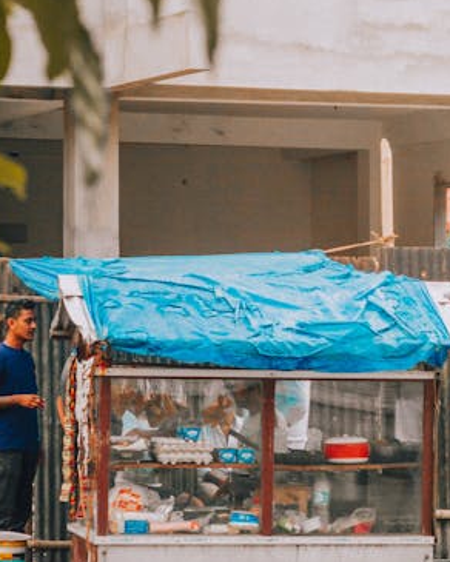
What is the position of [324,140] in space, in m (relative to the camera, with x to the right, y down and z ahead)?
(1.22, -1.72, 22.10)

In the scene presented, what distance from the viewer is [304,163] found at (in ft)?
83.2

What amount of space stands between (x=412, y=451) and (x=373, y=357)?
2.76ft

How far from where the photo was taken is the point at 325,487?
442 inches

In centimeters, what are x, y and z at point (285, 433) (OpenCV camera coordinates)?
(38, 95, 1117)

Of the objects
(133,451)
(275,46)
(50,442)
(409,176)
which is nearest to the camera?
(133,451)

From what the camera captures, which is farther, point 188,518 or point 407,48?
point 407,48

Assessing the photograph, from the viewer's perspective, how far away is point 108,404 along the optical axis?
1094cm

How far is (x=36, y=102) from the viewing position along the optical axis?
58.1 ft

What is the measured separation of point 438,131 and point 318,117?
157 cm

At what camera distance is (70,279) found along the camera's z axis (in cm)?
1111

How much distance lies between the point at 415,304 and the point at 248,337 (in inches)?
46.7

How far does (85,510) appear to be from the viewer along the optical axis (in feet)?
37.2

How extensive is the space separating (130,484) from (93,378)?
694 millimetres

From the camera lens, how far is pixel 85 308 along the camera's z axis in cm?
1089

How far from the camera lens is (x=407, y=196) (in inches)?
912

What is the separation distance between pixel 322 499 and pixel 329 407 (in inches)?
23.0

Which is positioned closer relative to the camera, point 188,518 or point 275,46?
point 188,518

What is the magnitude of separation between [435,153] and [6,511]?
37.8 ft

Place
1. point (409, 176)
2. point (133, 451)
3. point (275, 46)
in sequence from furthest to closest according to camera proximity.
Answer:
1. point (409, 176)
2. point (275, 46)
3. point (133, 451)

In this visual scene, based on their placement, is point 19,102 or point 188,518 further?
point 19,102

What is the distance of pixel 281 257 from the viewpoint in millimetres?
11935

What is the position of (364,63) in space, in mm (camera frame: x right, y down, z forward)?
(1297, -2021, 16745)
